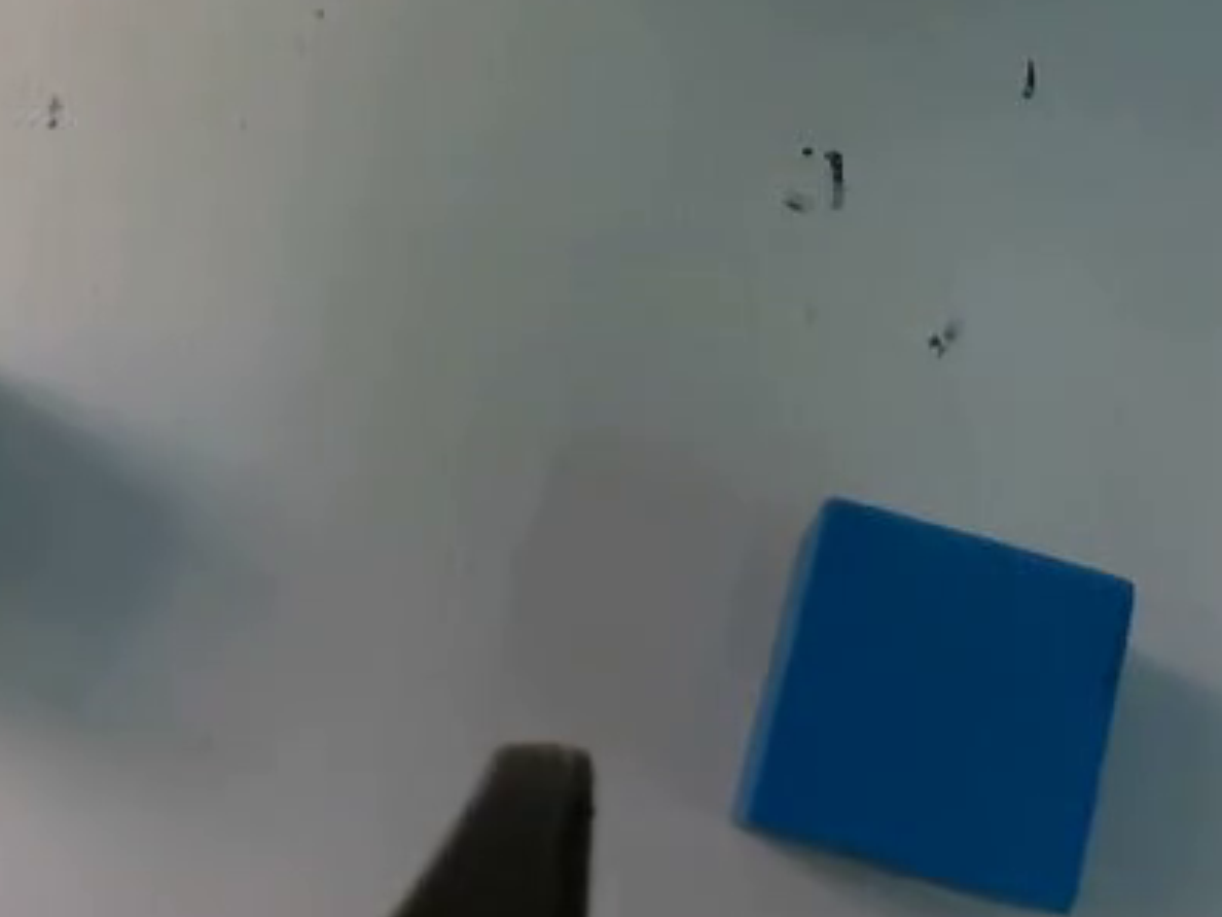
width of the blue cube in scene ... 0.050 m
